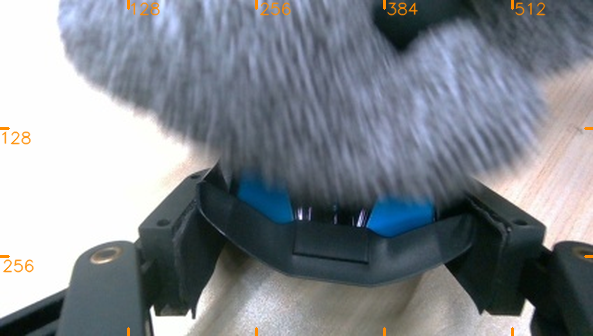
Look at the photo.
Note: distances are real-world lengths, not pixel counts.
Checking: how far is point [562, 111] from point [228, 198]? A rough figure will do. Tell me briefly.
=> Straight-line distance, point [562, 111] to point [228, 198]: 6 inches.
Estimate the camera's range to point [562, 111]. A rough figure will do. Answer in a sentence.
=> Point [562, 111] lies at roughly 5 inches from the camera.
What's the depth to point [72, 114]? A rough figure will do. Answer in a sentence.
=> Point [72, 114] has a depth from the camera of 5 inches.
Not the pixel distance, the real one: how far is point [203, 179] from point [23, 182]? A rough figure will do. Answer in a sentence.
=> The distance separating point [203, 179] and point [23, 182] is roughly 3 inches.
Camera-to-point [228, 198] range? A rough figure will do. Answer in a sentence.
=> The depth at point [228, 198] is 3 inches.
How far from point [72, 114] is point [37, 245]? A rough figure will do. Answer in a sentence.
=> Measured point to point, point [37, 245] and point [72, 114] are 2 inches apart.
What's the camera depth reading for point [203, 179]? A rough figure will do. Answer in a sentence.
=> The range from the camera to point [203, 179] is 3 inches.
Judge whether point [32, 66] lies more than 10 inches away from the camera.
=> no
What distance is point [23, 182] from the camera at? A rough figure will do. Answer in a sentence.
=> The camera's distance to point [23, 182] comes out to 5 inches.
